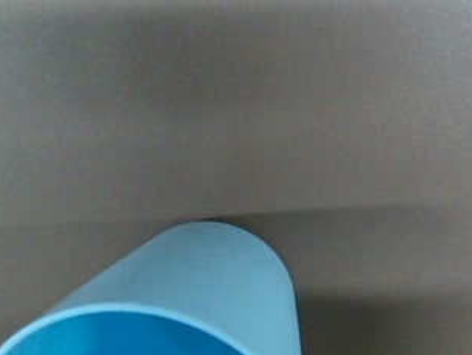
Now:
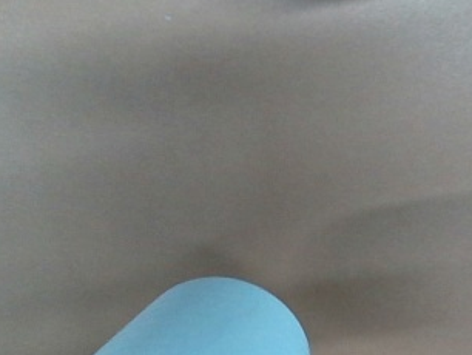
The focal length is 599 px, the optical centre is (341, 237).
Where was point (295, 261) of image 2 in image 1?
[137, 197]
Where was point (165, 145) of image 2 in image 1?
out of view
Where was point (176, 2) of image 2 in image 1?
out of view
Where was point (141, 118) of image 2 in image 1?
out of view
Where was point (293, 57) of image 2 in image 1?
out of view
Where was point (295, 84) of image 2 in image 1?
out of view
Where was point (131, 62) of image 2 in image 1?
out of view
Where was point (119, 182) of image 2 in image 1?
out of view
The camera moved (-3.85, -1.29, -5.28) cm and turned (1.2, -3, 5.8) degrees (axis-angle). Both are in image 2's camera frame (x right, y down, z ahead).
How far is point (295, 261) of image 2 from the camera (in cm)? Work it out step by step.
In image 1: (137, 197)
Lens distortion: small
Without the rotation = (137, 197) rotated by (-1.2, 3, -5.8) degrees = (169, 229)
Shift in x = 169 - 295 = -126 px
Pixels from centre = 169 - 341 = -172 px
Depth = (focal length * move right - pixels from centre * move ahead) / shift = (599 * (-3.85) - (-172) * (-5.28)) / (-126) = (-2306.15 - 908.16) / (-126) = -3214.31 / (-126) = 25.5 cm
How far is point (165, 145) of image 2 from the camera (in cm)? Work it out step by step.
In image 1: out of view, so can't triangulate
Depth ≈ 24.0 cm
